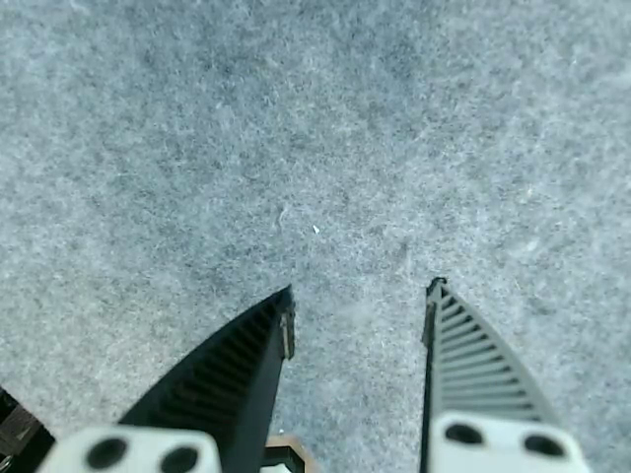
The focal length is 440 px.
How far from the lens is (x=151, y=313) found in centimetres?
18.1

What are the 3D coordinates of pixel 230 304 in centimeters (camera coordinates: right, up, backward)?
(-3.4, -2.7, -17.9)

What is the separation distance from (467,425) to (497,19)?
123 mm

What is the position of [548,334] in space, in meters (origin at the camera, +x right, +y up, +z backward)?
(0.095, -0.040, -0.182)

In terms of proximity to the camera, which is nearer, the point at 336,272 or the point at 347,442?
the point at 336,272

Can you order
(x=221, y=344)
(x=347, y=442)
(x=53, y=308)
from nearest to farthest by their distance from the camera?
(x=221, y=344), (x=53, y=308), (x=347, y=442)

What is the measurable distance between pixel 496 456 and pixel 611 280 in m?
0.135

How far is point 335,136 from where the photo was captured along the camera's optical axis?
155mm

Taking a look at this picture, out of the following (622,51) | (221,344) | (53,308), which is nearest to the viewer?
(221,344)

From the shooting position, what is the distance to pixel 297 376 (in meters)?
0.190

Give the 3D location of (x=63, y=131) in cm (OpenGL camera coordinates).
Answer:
(-8.7, 3.7, -15.6)

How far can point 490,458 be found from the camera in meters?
0.070

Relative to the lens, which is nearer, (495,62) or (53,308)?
(495,62)

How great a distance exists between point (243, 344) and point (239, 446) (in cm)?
2.8

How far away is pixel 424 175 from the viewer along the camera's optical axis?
0.159m

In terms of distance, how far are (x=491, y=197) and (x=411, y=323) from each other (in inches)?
2.29

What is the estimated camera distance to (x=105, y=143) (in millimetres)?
157

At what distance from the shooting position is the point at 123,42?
0.145m

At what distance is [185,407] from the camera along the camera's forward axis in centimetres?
8.6

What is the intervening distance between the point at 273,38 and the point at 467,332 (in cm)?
10.7

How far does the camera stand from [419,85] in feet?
0.485

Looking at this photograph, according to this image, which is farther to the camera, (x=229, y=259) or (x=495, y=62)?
(x=229, y=259)

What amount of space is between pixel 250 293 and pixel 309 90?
0.080 metres
